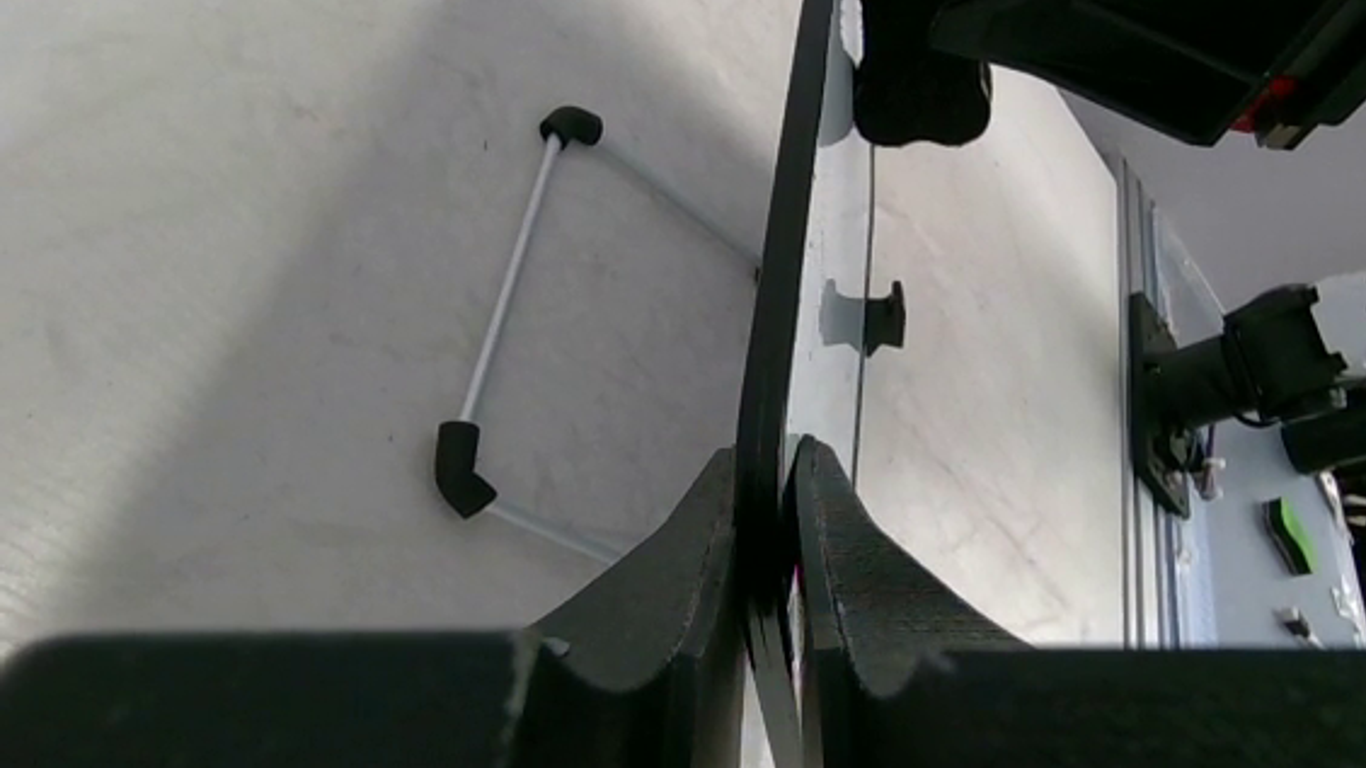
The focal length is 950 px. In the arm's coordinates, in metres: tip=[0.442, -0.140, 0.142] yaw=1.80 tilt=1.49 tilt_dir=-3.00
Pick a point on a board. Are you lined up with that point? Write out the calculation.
Board: at (812, 148)
Spot straight below the gripper: (378, 631)
Offset right in the picture ≈ -0.011 m, ignoring height (the point only appears right of the landing spot because of the viewpoint)
Offset up in the picture ≈ 0.046 m
Picture right, in the arm's axes = (cos(yaw), sin(yaw)) = (cos(1.80), sin(1.80)) = (-0.227, 0.974)
Picture up, in the arm's axes = (-sin(yaw), cos(yaw)) = (-0.974, -0.227)
Move = offset right * picture right + offset up * picture up = -0.011 * (-0.227, 0.974) + 0.046 * (-0.974, -0.227) = (-0.042, -0.021) m
Target = tip + move = (0.442, -0.140) + (-0.042, -0.021) = (0.400, -0.161) m
Distance to move = sqrt((-0.042)^2 + (-0.021)^2) = 0.047 m
Lined up (within 0.02 m)? 0.047 >= 0.02, so no
